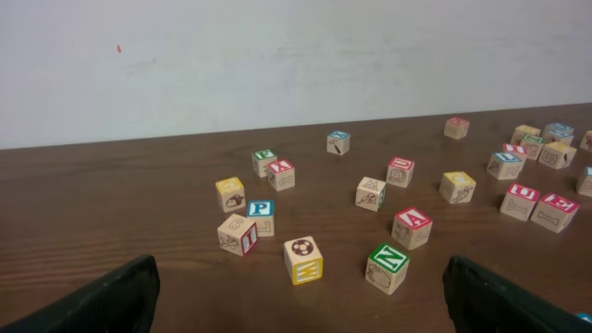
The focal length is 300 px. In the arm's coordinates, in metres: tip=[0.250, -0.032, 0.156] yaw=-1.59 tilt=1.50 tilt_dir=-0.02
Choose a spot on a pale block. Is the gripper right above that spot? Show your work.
Pale block: pixel (237, 230)
Where the gripper would land: below the picture
Error right in the picture ≈ -0.064 m
Error up in the picture ≈ 0.174 m
Picture right, in the arm's axes = (cos(yaw), sin(yaw)) = (cos(-1.59), sin(-1.59)) = (-0.019, -1.000)
Picture up, in the arm's axes = (-sin(yaw), cos(yaw)) = (1.000, -0.019)
Move = error right × picture right + error up × picture up = -0.064 × (-0.019, -1.000) + 0.174 × (1.000, -0.019) = (0.175, 0.061) m
Target = tip + move = (0.250, -0.032) + (0.175, 0.061) = (0.425, 0.029) m
Distance to move = √(0.175² + 0.061²) = 0.185 m
Lined up (within 0.02 m)? 0.185 ≥ 0.02, so no
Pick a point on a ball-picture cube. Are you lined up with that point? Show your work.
Ball-picture cube: pixel (516, 207)
Where the gripper would land: below the picture
Error right in the picture ≈ 0.266 m
Error up in the picture ≈ 0.224 m
Picture right, in the arm's axes = (cos(yaw), sin(yaw)) = (cos(-1.59), sin(-1.59)) = (-0.019, -1.000)
Picture up, in the arm's axes = (-sin(yaw), cos(yaw)) = (1.000, -0.019)
Move = error right × picture right + error up × picture up = 0.266 × (-0.019, -1.000) + 0.224 × (1.000, -0.019) = (0.219, -0.270) m
Target = tip + move = (0.250, -0.032) + (0.219, -0.270) = (0.469, -0.302) m
Distance to move = √(0.219² + (-0.270)²) = 0.348 m
Lined up (within 0.02 m)? 0.348 ≥ 0.02, so no
